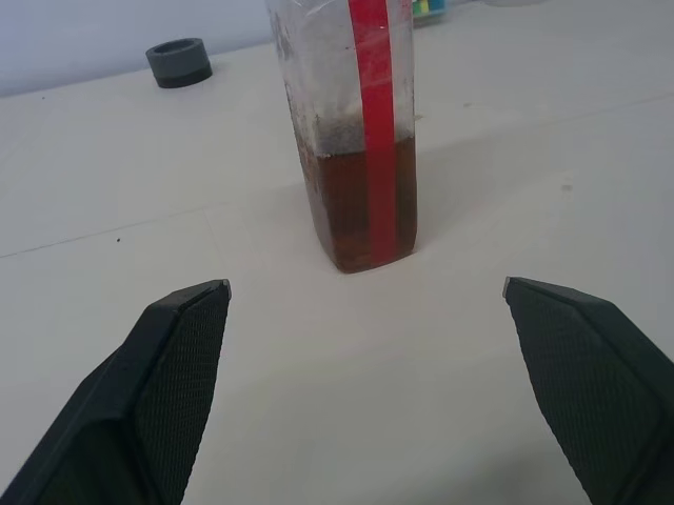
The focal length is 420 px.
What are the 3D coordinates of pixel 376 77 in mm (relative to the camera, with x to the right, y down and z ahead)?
(14, -64, 148)

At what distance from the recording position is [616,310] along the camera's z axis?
0.241ft

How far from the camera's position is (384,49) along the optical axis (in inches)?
5.63

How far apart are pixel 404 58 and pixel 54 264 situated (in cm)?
22.1

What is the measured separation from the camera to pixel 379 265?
0.654 ft

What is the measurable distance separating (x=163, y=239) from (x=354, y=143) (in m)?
0.139

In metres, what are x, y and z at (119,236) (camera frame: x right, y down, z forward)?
(-0.132, -0.012, 0.252)

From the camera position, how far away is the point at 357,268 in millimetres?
197

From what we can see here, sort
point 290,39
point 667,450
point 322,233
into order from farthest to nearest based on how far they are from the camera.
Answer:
1. point 322,233
2. point 290,39
3. point 667,450

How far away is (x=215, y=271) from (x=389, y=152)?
4.24 inches

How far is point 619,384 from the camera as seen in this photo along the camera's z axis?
0.208ft

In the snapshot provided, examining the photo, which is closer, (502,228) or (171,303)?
(171,303)

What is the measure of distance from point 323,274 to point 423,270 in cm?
4.7

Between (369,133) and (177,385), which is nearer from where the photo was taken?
(177,385)

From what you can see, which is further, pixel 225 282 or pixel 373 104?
pixel 373 104

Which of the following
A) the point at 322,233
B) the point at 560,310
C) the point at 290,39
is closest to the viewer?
the point at 560,310

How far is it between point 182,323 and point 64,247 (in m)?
0.224

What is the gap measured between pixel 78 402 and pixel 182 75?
1.571ft

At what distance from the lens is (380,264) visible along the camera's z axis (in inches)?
7.84

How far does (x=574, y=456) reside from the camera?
7.5 cm

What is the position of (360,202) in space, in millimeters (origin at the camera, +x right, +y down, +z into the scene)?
(10, -22, 176)

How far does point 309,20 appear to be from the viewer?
5.26 inches

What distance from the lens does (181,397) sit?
2.81 inches
